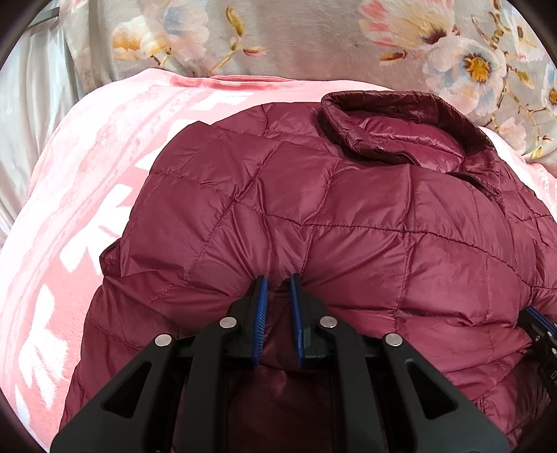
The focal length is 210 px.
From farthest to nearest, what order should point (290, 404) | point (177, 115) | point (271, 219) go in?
point (177, 115) > point (271, 219) > point (290, 404)

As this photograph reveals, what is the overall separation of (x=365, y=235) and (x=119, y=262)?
6.15 inches

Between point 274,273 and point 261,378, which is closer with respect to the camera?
point 261,378

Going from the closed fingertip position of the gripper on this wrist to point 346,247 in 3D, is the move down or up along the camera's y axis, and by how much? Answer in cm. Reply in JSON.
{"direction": "up", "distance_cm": 2.3}

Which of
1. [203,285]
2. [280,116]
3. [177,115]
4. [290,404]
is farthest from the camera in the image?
[177,115]

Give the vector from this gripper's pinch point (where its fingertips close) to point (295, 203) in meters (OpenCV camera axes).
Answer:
(0.011, -0.050, 0.006)

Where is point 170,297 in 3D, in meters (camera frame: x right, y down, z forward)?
(-0.056, 0.036, 0.098)

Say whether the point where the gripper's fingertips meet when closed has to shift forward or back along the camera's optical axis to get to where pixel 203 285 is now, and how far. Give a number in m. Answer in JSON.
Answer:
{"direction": "back", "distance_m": 0.023}

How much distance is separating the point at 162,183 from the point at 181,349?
0.114 meters

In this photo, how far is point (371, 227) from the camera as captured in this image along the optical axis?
0.122m

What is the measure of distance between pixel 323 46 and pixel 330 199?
33.0 centimetres

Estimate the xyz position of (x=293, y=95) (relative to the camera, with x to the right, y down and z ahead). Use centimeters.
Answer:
(2.7, -21.9, 30.6)

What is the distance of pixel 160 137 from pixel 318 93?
0.840 feet

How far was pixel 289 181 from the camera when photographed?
14.6cm

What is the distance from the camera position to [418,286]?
0.098 meters

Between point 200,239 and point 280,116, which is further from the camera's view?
point 280,116

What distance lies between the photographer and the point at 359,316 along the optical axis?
0.097 m

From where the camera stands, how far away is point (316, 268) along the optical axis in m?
0.116

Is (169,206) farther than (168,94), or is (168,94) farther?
(168,94)

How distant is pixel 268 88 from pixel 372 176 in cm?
30.9

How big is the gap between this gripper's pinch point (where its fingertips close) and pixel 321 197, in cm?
6.4

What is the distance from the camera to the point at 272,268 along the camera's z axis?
0.117 metres

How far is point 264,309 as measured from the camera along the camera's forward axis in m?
0.094

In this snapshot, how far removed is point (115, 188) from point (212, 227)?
16.6 cm

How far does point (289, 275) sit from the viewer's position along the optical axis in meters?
0.116

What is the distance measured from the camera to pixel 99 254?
13.1cm

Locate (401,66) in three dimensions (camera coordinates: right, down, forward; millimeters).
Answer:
(228, -299, 261)
